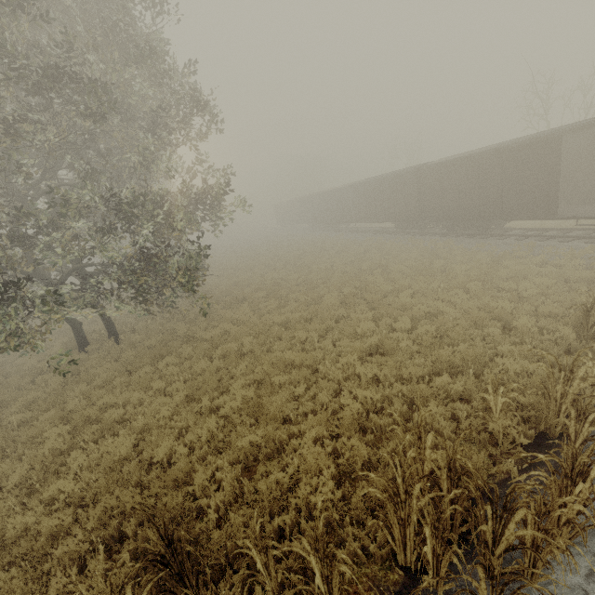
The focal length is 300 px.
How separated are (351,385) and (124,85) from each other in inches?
423

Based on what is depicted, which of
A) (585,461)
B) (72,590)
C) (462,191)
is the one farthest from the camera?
(462,191)

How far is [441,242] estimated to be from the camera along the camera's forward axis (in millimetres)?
19781

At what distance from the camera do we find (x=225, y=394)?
8398 millimetres

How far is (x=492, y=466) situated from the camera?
16.5ft

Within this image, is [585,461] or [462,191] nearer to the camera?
[585,461]

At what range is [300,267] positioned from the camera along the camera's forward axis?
22000 mm

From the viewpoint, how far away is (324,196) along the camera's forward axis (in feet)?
113

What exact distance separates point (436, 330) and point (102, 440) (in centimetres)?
982

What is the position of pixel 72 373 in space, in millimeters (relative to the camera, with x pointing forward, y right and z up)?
(11953, -9058, -3044)

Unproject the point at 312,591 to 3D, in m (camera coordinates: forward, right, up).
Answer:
(3.61, 0.19, -3.57)

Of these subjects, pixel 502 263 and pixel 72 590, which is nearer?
pixel 72 590

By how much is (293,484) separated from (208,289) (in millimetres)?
17073

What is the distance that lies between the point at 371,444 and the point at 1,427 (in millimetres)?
10730

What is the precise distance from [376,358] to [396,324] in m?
1.81

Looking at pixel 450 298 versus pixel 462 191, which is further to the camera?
pixel 462 191

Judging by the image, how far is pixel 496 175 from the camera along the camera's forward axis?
15.5m

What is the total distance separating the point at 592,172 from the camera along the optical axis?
14.5m

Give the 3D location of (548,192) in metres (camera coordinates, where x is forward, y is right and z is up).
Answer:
(13.49, 11.41, 4.74)

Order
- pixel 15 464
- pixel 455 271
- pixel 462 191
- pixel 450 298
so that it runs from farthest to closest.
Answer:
pixel 462 191, pixel 455 271, pixel 450 298, pixel 15 464

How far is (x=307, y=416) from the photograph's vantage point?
719cm

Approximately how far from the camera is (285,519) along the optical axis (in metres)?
4.62

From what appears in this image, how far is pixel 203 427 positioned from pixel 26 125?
374 inches
